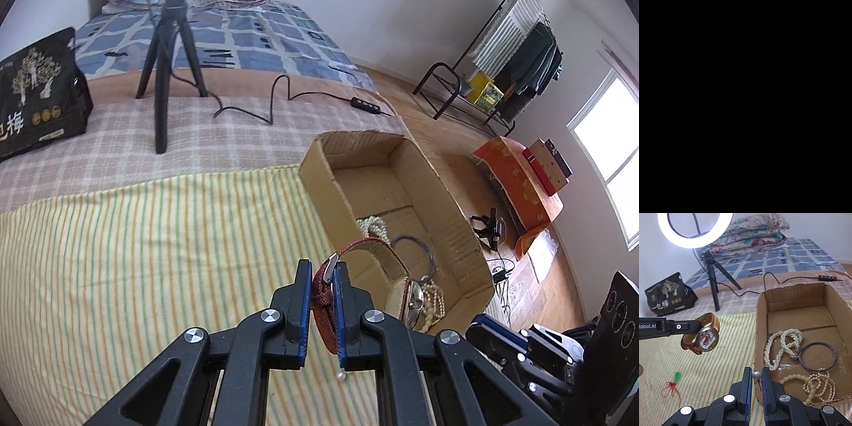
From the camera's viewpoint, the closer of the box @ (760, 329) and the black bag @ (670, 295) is the box.
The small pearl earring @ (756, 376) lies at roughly twelve centimetres from the camera.
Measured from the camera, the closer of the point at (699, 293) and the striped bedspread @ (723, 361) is the striped bedspread @ (723, 361).
